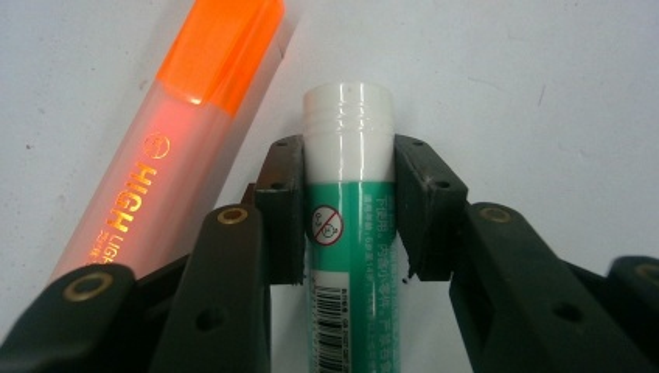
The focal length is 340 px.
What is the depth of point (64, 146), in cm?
10.6
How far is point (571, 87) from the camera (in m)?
0.112
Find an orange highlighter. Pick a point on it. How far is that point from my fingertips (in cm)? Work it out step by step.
Where the fingertips would meet: at (344, 172), depth ≈ 10.8 cm
Orange highlighter: at (131, 224), depth ≈ 9.1 cm
Ahead = object depth − fingertip depth = 9.1 − 10.8 = -1.7 cm
Right of the fingertips ≈ -5.8 cm
Down from the fingertips ≈ 1.5 cm
Total distance = √(ahead² + right² + down²) = √((-1.7)² + (-5.8)² + 1.5²) = 6.2 cm
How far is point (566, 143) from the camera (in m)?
0.111
